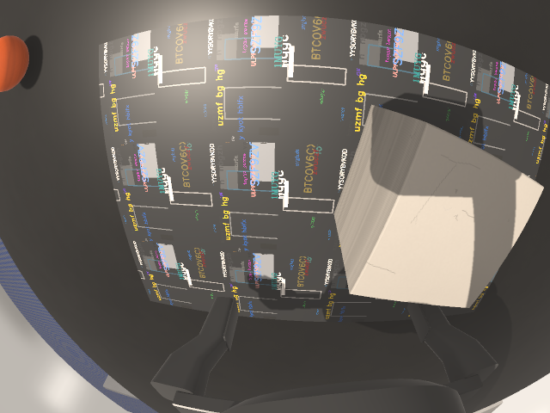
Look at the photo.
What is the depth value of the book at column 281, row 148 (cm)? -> 10.2
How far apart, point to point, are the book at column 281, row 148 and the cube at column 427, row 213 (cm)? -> 6.4
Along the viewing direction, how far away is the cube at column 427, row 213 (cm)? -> 5.5
